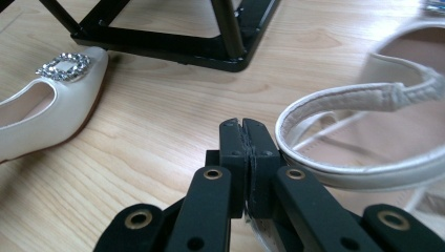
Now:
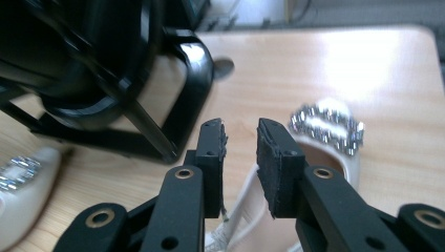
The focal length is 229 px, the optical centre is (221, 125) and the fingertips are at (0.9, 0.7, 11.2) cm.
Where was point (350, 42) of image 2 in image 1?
out of view
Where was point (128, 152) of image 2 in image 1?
[185, 58]
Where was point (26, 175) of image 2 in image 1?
[76, 68]
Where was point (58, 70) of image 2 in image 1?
out of view
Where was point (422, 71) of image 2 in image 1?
out of view
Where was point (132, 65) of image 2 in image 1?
out of view
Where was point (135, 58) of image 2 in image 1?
out of view
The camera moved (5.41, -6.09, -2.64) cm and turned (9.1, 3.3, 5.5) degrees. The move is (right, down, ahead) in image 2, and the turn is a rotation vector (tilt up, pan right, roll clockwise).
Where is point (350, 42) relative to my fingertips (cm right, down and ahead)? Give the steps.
In image 1: out of view, so can't triangulate
Depth by eye ≈ 29.0 cm
Right of the camera ≈ 16.4 cm
Down from the camera ≈ -10.7 cm
From the fingertips = (right, down, depth) − fingertips = (16.4, -10.7, 29.0) − (0.9, 0.7, 11.2) = (15.5, -11.4, 17.8) cm
Between the fingers? no
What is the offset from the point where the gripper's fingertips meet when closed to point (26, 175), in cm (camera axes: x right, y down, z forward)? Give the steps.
In image 1: (76, 68)
Lens distortion: small
Corrected for the turn = (76, 68) rotated by (-9.1, -3.3, -5.5) degrees = (57, 119)
Disparity in y = 119 − 175 = -56 px
Pixels from centre = 119 − 125 = -6 px
Depth = (focal length × move down − pixels from centre × move ahead) ÷ disparity = (229 × (-6.09) − (-6) × (-2.64)) ÷ (-56) = (-1394.61 − 15.84) ÷ (-56) = -1410.45 ÷ (-56) = 25.2 cm
Right of the camera ≈ -21.7 cm
Down from the camera ≈ 5.6 cm
From the fingertips = (right, down, depth) − fingertips = (-21.7, 5.6, 25.2) − (0.9, 0.7, 11.2) = (-22.6, 4.9, 14.0) cm
Between the fingers? no
